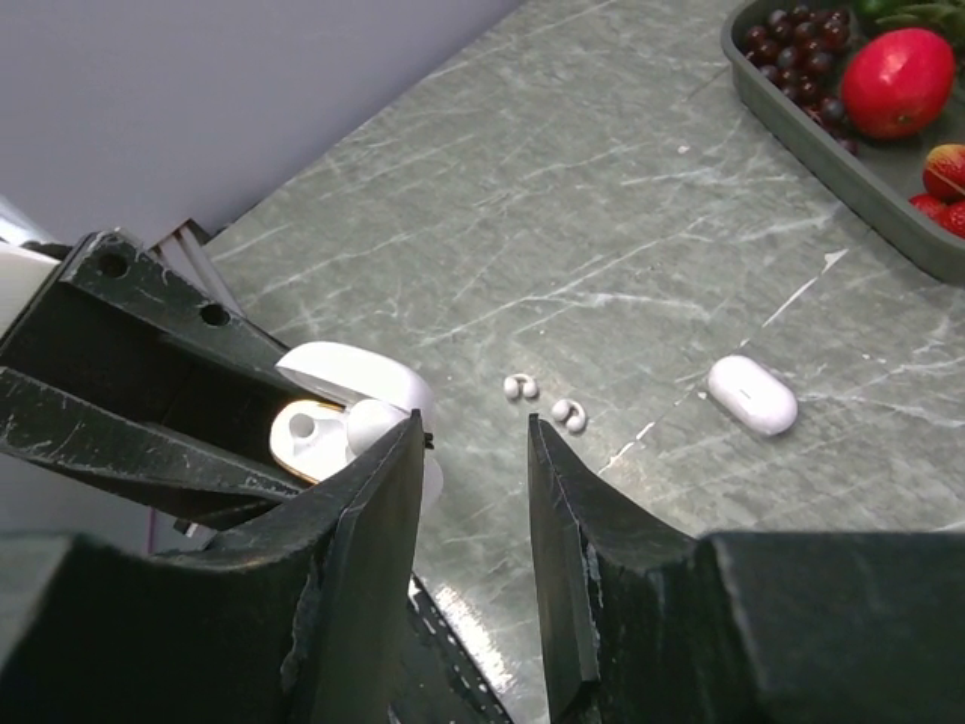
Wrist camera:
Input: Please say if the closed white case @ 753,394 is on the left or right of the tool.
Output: Right.
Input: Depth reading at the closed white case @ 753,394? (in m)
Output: About 0.420 m.
